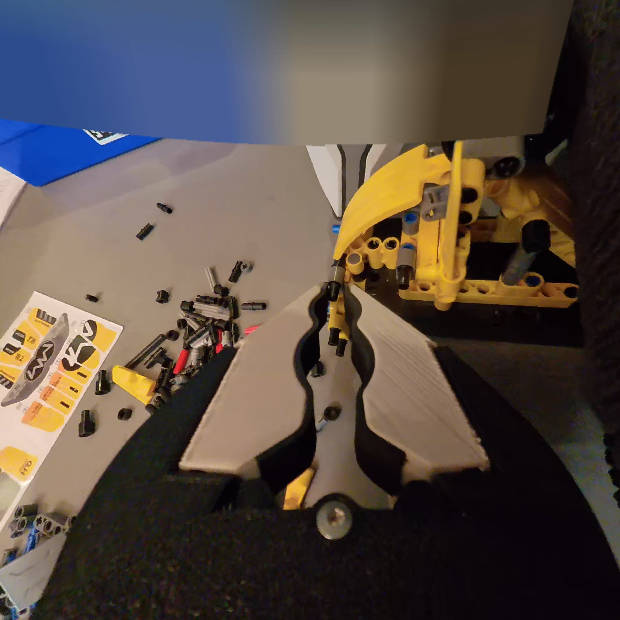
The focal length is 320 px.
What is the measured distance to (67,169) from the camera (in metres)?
0.376

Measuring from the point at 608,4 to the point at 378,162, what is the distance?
8.8 centimetres

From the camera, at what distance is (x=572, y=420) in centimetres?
12.5

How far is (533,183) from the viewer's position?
0.095 metres

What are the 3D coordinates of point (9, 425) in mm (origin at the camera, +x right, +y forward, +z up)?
(-217, 250, -85)

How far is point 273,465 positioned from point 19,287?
1.215 feet

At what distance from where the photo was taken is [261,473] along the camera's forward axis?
2.57 inches

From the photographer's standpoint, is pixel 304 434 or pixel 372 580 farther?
pixel 304 434

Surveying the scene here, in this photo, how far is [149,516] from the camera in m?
0.058

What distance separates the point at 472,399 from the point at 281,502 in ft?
0.355

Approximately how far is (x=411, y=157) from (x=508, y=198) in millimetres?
35

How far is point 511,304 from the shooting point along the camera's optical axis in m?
0.131

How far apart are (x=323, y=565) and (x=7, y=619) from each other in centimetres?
24.7

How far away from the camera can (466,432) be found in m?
0.067

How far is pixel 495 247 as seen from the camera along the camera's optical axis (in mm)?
124

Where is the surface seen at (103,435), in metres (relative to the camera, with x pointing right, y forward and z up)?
(-0.131, 0.215, -0.081)

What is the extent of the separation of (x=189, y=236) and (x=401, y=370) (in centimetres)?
23.1

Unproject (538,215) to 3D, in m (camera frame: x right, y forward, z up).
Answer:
(0.076, 0.099, 0.031)

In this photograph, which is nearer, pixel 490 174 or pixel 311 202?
pixel 490 174

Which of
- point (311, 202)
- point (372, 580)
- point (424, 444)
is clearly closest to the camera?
point (372, 580)

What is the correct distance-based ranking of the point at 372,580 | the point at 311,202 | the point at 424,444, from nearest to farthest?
the point at 372,580 < the point at 424,444 < the point at 311,202

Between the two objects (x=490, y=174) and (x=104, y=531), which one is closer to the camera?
(x=104, y=531)

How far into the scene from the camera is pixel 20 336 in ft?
0.950
